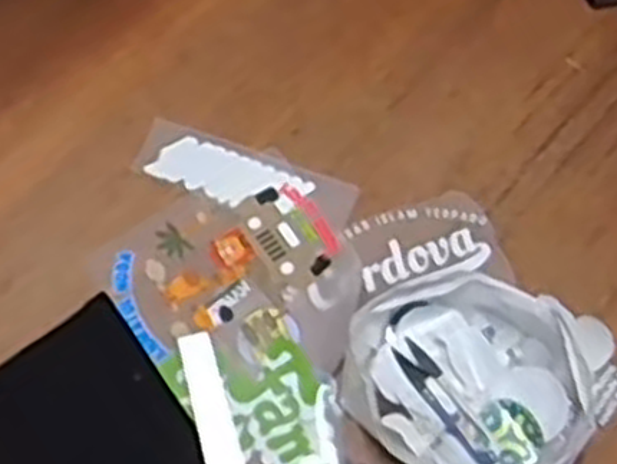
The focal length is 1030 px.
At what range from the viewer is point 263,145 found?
95.4 centimetres

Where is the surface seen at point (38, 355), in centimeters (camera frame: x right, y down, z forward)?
(-22.0, 10.0, 87.4)

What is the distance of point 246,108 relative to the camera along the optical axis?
973 millimetres

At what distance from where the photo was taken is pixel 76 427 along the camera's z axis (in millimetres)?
849

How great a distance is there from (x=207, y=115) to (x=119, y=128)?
0.079 meters

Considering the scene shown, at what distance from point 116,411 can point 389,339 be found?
0.752ft

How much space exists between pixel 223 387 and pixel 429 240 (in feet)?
0.715

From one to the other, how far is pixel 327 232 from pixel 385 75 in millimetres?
180

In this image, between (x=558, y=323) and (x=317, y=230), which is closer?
(x=558, y=323)

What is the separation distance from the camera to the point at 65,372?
869 millimetres

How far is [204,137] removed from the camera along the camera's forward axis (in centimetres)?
95.3

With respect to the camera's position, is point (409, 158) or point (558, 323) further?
point (409, 158)

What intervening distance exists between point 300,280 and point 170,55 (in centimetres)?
26.7

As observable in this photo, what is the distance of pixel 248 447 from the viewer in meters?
0.824

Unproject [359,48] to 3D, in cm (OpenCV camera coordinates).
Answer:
(5.0, -18.0, 100.0)

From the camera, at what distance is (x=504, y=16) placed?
3.274 feet

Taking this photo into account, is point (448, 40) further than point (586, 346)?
Yes

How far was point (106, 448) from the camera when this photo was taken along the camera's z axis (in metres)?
0.840

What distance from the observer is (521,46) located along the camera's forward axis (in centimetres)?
98.4

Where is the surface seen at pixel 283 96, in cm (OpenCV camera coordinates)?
(-2.4, -12.8, 97.9)

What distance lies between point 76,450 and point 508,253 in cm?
39.1
